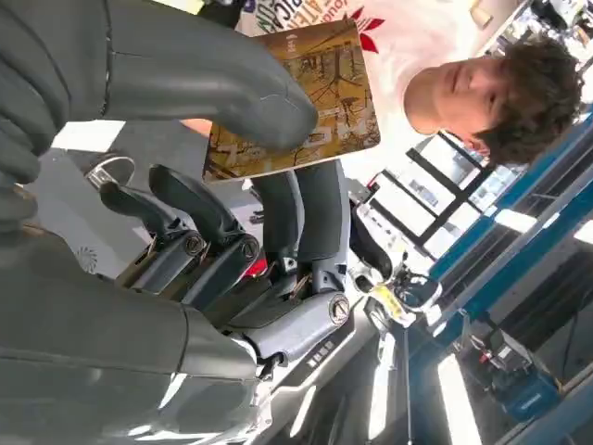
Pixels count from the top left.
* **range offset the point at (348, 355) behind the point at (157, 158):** 4.74 meters.
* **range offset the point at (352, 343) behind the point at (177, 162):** 4.40 meters.
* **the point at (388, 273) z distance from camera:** 1.97 meters.
